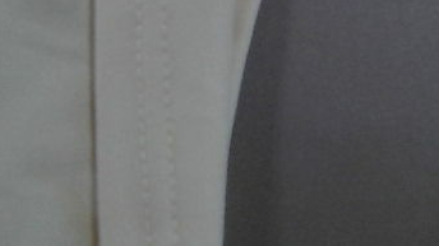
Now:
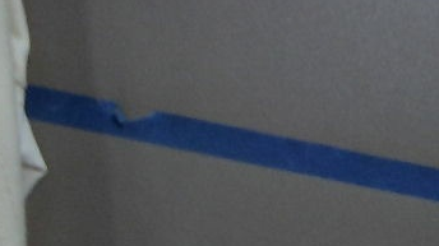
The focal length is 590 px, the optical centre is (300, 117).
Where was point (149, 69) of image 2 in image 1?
out of view
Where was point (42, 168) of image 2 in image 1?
out of view
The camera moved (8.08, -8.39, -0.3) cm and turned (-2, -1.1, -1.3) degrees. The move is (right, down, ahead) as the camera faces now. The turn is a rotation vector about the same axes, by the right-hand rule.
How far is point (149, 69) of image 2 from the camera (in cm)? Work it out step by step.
Match in image 1: out of view, so can't triangulate
Depth by eye ~ 17.3 cm
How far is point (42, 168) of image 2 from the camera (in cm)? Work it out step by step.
Match in image 1: out of view, so can't triangulate
Depth by eye ~ 16.8 cm
